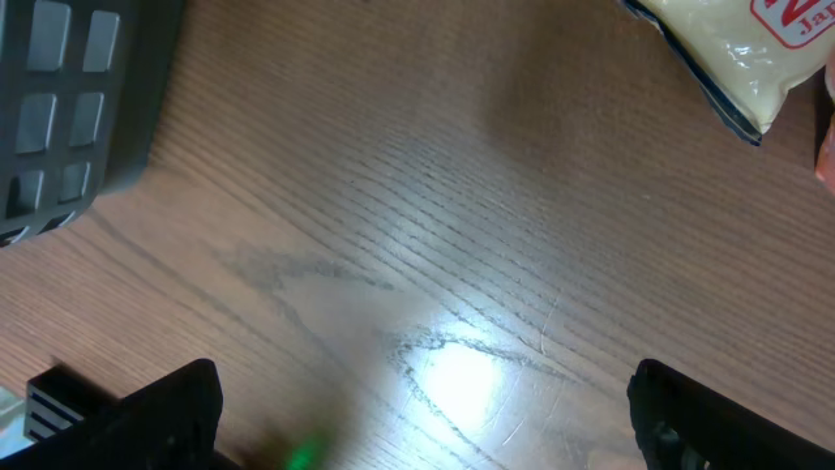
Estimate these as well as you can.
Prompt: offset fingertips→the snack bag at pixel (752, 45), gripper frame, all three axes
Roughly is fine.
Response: Right: 10cm, up: 7cm, forward: 7cm.

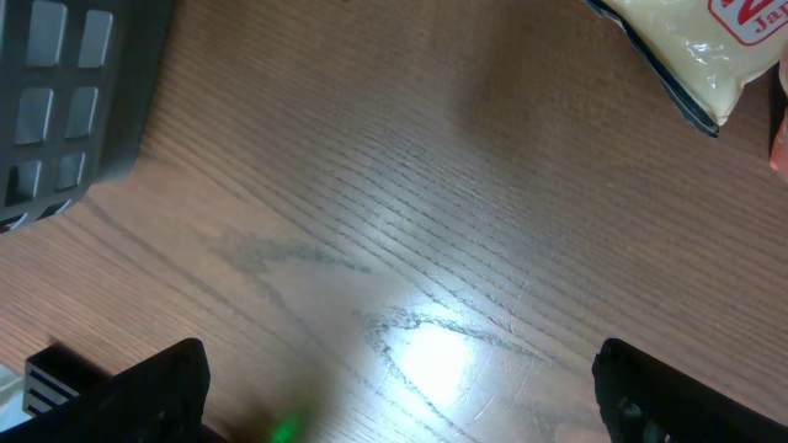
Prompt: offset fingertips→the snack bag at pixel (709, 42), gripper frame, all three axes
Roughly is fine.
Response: Right: 10cm, up: 7cm, forward: 7cm.

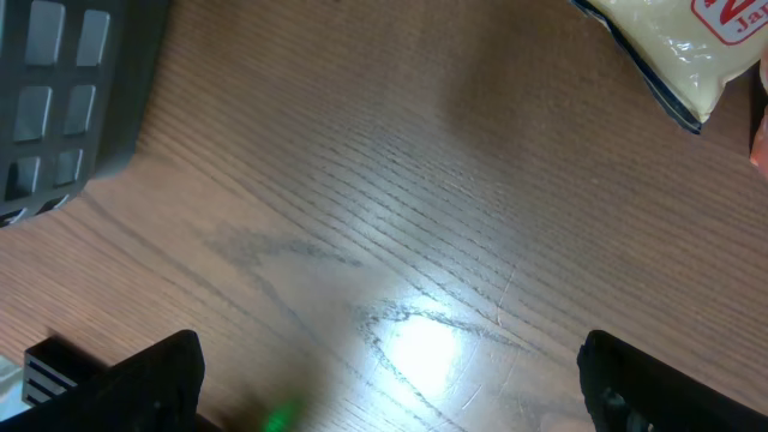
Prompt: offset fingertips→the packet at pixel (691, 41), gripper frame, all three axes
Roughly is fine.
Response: Right: 10cm, up: 7cm, forward: 7cm.

